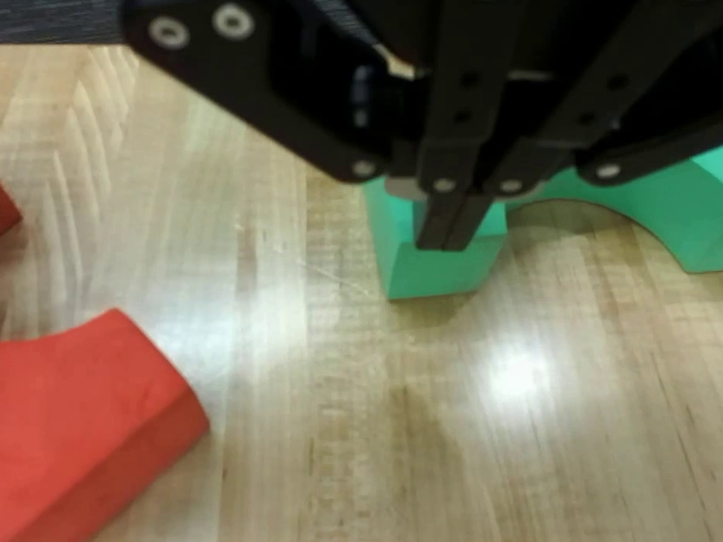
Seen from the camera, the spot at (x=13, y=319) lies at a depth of 7.5 inches.
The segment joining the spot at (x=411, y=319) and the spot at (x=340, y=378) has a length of 1.3 inches.
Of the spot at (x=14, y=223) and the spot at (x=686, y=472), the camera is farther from the spot at (x=14, y=223).
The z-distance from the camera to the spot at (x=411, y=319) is 7.8 inches.
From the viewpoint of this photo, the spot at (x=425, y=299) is 7.9 inches away.
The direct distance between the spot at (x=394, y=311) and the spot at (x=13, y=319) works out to 5.2 inches.
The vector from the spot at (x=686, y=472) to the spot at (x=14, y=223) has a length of 9.6 inches.
